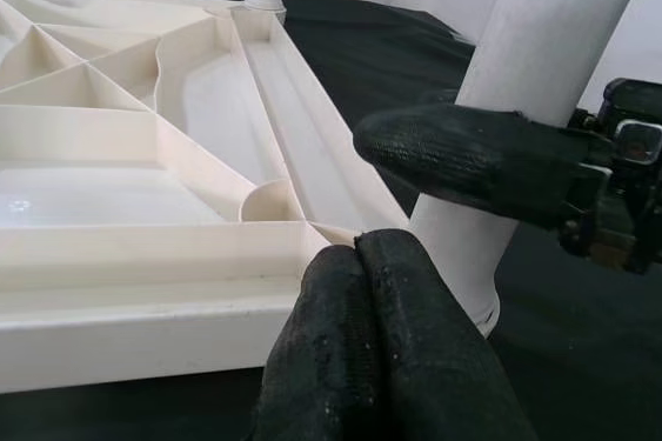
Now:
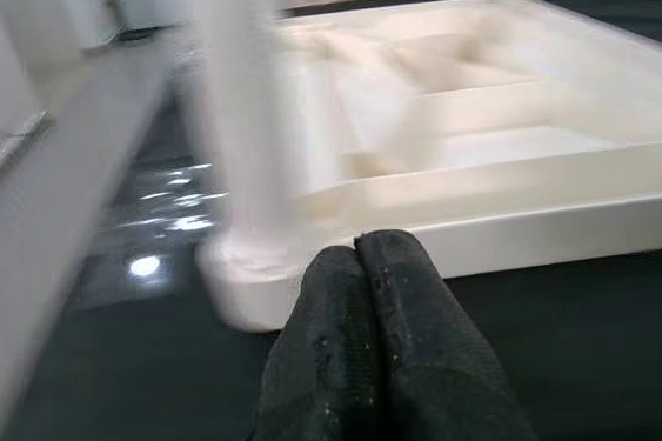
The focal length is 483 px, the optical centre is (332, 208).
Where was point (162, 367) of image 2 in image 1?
out of view
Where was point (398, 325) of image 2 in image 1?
on the gripper
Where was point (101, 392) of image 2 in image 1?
out of view
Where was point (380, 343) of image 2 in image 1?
on the gripper
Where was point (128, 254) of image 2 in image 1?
out of view
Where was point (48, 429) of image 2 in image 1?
out of view
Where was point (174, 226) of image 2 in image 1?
out of view
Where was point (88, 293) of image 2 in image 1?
out of view
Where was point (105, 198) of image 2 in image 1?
out of view
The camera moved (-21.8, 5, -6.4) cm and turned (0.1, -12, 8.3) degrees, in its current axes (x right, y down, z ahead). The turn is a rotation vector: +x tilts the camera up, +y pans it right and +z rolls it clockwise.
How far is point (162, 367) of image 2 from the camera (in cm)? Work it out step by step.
Match in image 1: out of view, so can't triangulate
Depth ≈ 21.0 cm
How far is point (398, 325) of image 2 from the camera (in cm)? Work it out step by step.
Match in image 1: it moves with the camera, so can't triangulate
Depth ≈ 6.7 cm
